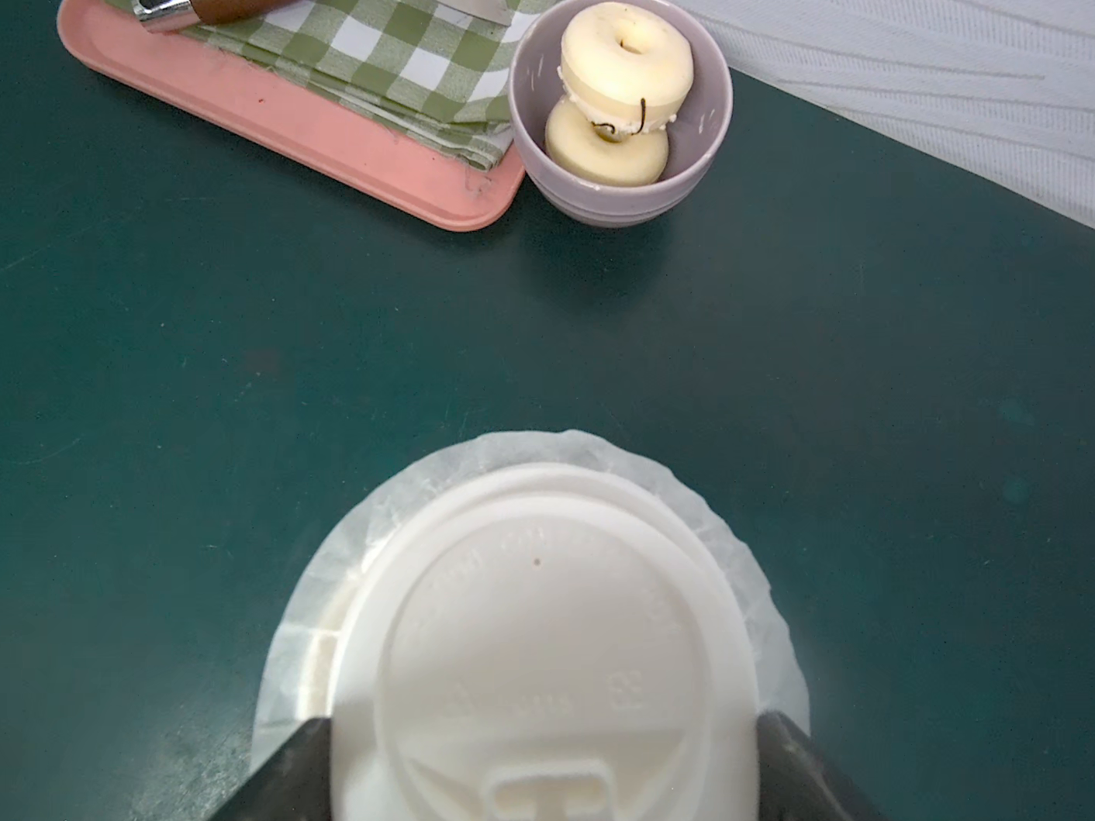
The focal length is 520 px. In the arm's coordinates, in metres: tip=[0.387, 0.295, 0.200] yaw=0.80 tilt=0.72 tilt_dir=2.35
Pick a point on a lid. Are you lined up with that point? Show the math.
Lid: at (540, 643)
Spot straight below the gripper: (527, 754)
Gap right in the image ≈ 0.002 m
Gap up in the image ≈ 0.019 m
Image right, in the arm's axes = (cos(yaw), sin(yaw)) = (cos(0.80), sin(0.80)) = (0.697, 0.717)
Image up, in the arm's axes = (-sin(yaw), cos(yaw)) = (-0.717, 0.697)
Move = gap right · image right + gap up · image up = 0.002 · (0.697, 0.717) + 0.019 · (-0.717, 0.697) = (-0.012, 0.015) m
Goal = tip + move = (0.387, 0.295) + (-0.012, 0.015) = (0.375, 0.310) m
Length of the move = √((-0.012)² + 0.015²) = 0.019 m
Lined up (within 0.02 m)? 0.019 < 0.02, so yes
